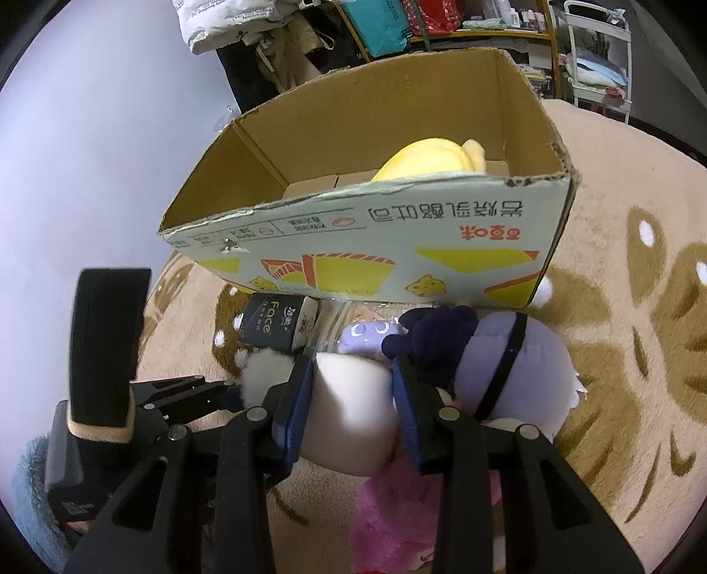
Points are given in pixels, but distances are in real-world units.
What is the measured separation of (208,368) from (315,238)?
19.6 centimetres

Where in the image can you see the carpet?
(619,309)

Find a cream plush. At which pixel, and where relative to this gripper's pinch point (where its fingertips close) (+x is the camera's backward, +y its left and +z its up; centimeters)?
[354,411], offset (3.2, 0.0, -0.9)

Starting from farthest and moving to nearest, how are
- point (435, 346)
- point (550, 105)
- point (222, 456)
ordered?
point (550, 105) → point (435, 346) → point (222, 456)

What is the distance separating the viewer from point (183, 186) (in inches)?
7.08

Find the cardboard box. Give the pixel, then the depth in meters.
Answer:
(398, 247), 0.118 meters

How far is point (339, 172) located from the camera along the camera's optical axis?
26.6 cm

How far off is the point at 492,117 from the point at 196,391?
11.49 inches

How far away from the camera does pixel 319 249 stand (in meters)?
0.134

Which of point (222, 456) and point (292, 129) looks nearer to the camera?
point (222, 456)

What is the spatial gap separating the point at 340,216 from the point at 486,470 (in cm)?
9.8

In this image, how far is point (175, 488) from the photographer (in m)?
0.042

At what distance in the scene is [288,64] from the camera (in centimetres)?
74.2

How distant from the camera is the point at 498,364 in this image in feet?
0.333

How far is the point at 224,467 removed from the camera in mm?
52

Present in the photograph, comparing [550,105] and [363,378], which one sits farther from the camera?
[550,105]

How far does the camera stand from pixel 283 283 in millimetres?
196

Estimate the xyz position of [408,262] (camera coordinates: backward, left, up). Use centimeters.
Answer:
(-12.9, -2.7, 1.5)

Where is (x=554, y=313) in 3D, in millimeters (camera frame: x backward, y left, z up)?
(-138, -128, -13)

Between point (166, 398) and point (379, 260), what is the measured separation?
155 millimetres
